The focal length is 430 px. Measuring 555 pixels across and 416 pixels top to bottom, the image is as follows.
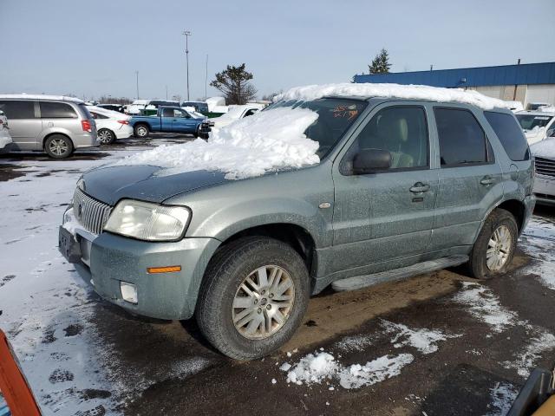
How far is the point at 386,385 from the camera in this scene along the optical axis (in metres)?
2.66

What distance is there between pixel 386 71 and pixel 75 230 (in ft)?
238

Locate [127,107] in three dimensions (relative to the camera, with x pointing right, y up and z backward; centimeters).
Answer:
(-1244, 835, -3578)

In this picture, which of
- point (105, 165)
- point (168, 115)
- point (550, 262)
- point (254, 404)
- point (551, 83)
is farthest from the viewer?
point (551, 83)

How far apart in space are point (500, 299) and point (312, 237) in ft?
7.27

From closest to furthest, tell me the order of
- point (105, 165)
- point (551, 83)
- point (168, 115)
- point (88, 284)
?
point (88, 284)
point (105, 165)
point (168, 115)
point (551, 83)

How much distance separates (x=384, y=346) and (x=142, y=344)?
5.65ft

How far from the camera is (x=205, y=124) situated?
21.5 m

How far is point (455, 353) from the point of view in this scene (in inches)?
120

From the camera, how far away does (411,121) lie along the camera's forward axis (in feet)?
12.1

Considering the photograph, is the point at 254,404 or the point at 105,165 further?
the point at 105,165

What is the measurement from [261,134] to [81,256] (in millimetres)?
1660

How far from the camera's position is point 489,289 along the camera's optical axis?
4.28m

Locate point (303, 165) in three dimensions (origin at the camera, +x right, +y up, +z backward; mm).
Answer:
(179, 300, -3023)

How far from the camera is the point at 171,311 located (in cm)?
257

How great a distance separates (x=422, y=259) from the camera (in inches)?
149

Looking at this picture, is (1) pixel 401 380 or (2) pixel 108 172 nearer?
(1) pixel 401 380

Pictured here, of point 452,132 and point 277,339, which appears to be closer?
point 277,339

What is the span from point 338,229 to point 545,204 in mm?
6042

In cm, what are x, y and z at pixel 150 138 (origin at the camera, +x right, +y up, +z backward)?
(-668, 367, -2277)

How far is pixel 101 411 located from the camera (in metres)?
2.37

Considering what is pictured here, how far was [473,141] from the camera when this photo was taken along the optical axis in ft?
13.4

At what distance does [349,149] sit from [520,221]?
8.66ft
